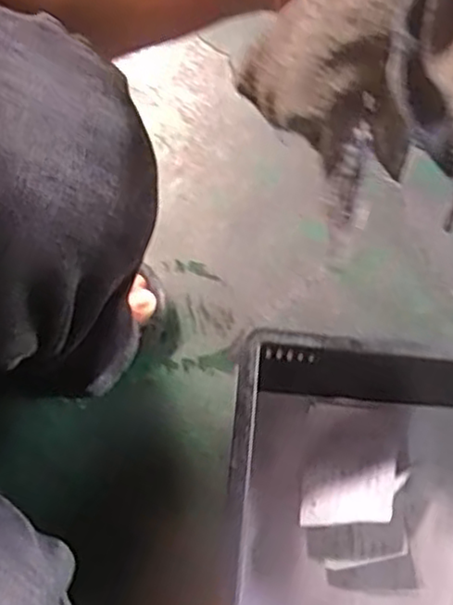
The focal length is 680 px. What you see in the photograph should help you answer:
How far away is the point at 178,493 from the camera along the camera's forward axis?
57.1 cm

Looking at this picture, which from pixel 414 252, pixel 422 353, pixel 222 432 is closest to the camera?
pixel 422 353

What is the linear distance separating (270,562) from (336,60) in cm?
39.0

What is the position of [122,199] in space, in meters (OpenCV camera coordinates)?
(-0.037, -0.036, 0.251)

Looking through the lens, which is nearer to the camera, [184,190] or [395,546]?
[395,546]

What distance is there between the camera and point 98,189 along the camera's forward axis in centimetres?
23.8

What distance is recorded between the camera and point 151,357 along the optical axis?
611 millimetres

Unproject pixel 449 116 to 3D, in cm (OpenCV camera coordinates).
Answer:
(7.4, -6.1, 22.7)

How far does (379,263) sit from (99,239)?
433mm

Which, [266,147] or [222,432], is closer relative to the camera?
[222,432]

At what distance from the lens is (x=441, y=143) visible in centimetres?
23.9

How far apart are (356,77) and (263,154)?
45.3cm

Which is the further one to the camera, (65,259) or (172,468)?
(172,468)

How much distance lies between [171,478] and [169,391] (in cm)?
7.6

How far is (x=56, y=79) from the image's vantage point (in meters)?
0.232

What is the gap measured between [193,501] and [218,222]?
0.266 m

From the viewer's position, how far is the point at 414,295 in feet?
2.038

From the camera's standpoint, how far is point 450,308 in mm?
611

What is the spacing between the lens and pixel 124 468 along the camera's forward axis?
0.588 m

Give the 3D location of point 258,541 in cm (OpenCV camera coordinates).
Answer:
(2.5, 18.6, 51.3)

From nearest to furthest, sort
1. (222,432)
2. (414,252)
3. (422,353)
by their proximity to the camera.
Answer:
1. (422,353)
2. (222,432)
3. (414,252)

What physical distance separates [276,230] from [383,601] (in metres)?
0.346

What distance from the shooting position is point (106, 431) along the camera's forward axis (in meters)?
0.599
